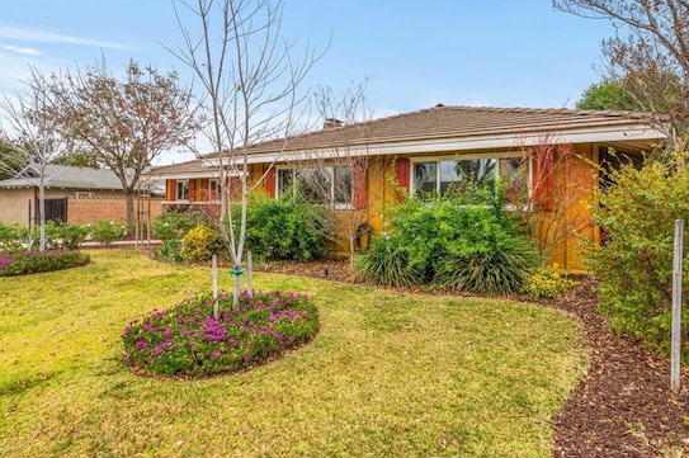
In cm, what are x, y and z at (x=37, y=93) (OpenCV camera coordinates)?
(-898, -397, 1188)

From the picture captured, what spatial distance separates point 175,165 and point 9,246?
7673mm

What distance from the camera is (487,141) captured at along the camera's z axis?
8.15m

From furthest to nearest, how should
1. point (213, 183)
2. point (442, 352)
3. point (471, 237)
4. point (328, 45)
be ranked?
point (213, 183) → point (471, 237) → point (328, 45) → point (442, 352)

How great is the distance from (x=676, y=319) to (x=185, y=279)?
25.6 feet

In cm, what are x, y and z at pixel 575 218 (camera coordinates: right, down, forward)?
(414, -18, 730)

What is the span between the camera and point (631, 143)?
8002mm

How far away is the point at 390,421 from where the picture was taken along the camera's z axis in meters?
3.18

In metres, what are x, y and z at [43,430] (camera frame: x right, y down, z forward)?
(-2.33, 1.57, 3.17)

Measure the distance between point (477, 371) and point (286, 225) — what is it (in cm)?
663

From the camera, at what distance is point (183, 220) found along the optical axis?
12.9m

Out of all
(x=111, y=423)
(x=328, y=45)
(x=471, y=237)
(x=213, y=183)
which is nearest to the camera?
(x=111, y=423)

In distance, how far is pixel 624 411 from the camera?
10.8 ft

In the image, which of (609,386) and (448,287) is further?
(448,287)

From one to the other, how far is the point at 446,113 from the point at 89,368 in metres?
10.4

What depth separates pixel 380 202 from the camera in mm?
10199

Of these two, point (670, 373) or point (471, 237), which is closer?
point (670, 373)

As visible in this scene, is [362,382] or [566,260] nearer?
[362,382]

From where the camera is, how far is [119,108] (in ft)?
53.6

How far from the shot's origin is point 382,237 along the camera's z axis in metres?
8.19

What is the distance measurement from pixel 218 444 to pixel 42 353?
318 cm

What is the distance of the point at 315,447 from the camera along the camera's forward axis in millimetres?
2893

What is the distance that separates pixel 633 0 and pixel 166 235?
39.6 feet
